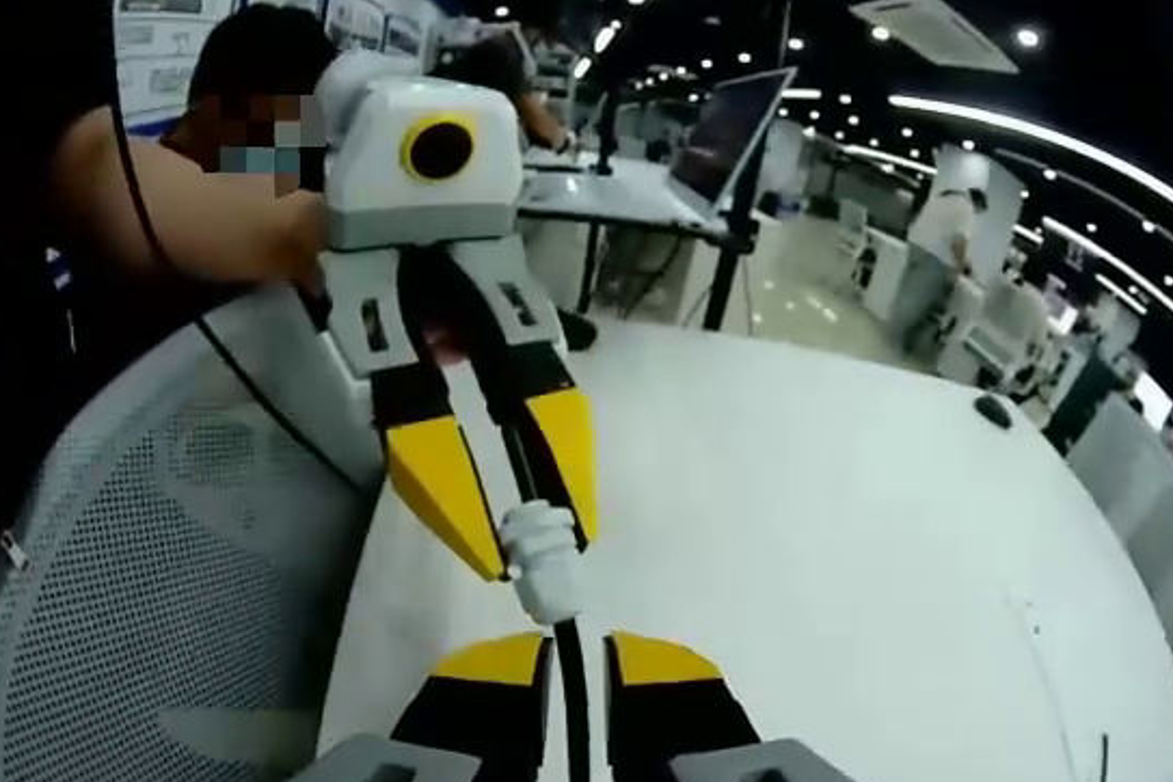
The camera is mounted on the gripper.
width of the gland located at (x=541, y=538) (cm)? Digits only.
1.9
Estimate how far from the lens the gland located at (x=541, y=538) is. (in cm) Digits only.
11.8
